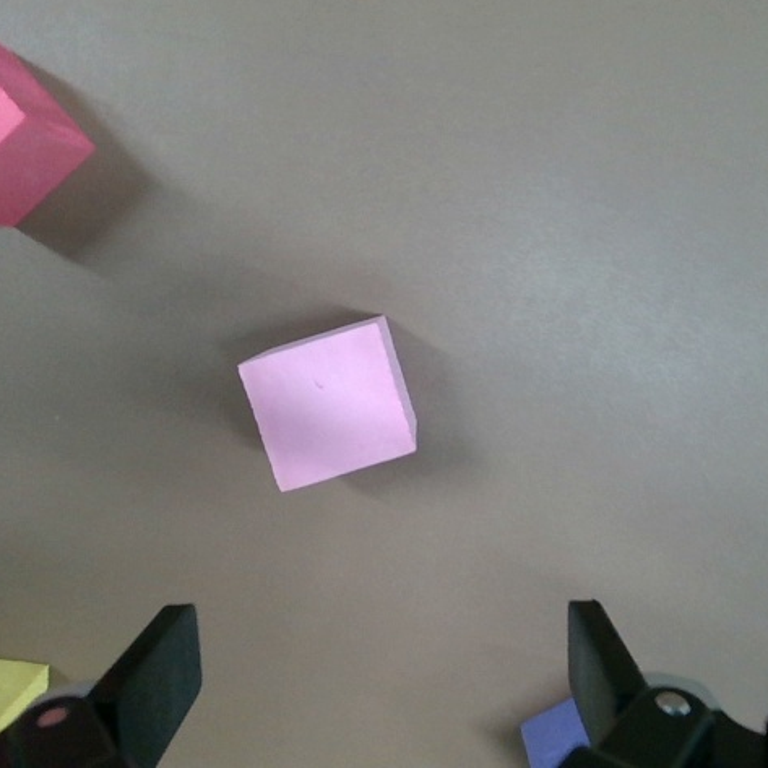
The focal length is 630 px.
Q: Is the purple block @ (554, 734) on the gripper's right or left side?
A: Right.
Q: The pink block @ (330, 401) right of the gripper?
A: No.
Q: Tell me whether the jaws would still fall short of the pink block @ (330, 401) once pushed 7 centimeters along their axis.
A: Yes.
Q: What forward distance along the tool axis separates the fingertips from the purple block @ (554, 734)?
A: Roughly 160 millimeters.
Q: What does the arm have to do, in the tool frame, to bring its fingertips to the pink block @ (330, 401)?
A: Left 29 millimeters, then up 38 millimeters, then forward 113 millimeters.
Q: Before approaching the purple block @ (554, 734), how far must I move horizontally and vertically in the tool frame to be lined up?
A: Right 83 millimeters, then down 154 millimeters.
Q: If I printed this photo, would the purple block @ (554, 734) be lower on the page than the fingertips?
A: Yes.
